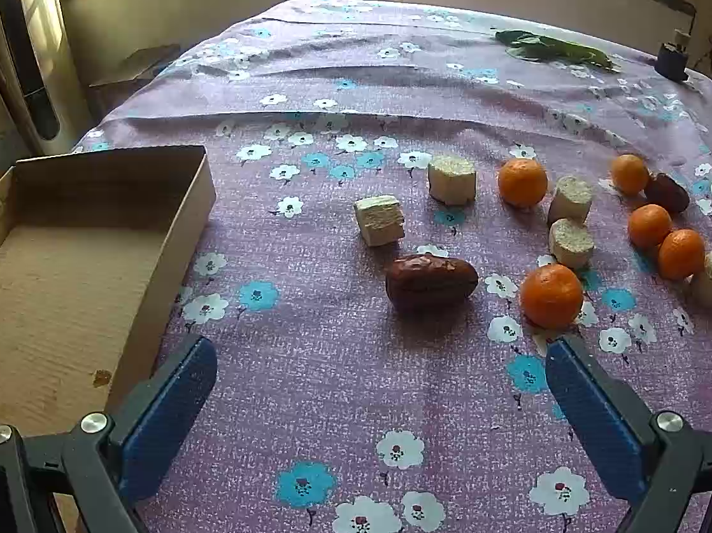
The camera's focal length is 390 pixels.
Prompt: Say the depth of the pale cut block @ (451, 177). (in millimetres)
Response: 250

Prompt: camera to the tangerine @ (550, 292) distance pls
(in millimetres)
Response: 181

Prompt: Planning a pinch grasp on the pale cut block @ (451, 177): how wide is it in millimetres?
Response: 32

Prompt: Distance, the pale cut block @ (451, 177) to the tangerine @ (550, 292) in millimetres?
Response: 102

